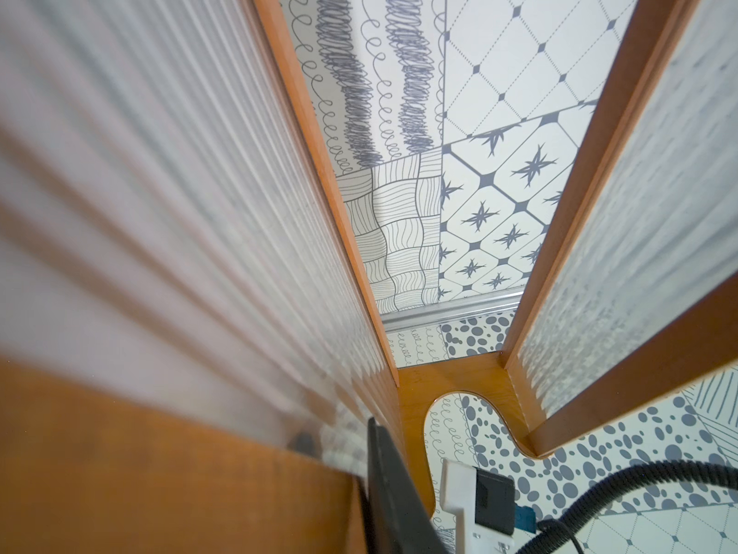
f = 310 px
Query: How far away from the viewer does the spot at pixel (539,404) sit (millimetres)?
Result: 312 mm
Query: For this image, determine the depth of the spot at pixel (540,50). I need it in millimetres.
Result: 284 mm
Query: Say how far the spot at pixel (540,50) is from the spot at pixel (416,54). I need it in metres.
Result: 0.112 m
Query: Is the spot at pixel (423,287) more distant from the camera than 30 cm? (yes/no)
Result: yes
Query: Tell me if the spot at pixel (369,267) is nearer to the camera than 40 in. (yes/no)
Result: yes
